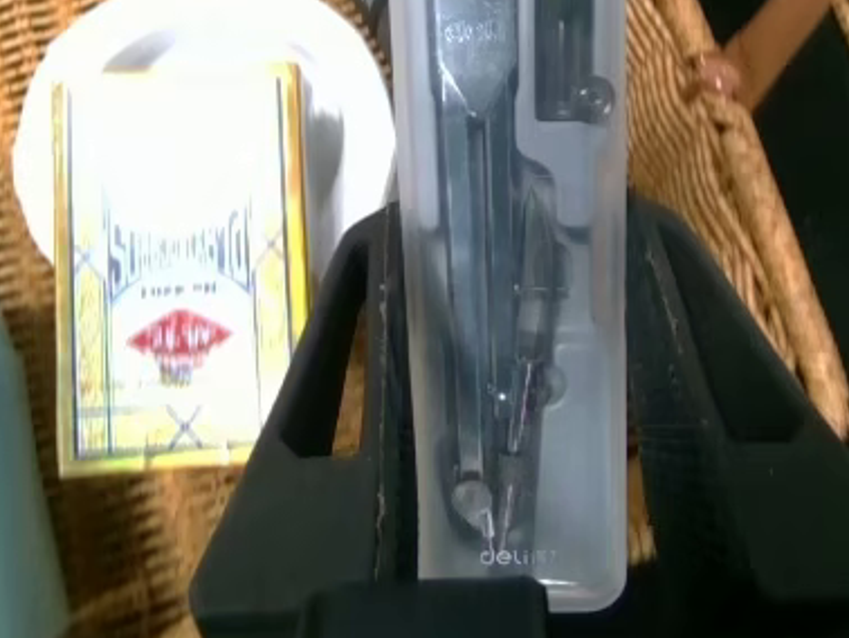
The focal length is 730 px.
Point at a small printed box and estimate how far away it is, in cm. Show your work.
Pixel: (180, 245)
Edge pixels: (178, 74), (184, 465)
Size in the image = sqrt((184 - 178)**2 + (465 - 74)**2) = 391 px
Actual size ~ 9.5 cm
Distance from the camera = focal length * actual size / size in the image = 730 * 9.5 / 391 = 17.7 cm
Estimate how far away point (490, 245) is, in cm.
10.8
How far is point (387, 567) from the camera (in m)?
0.070
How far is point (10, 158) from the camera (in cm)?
23.4
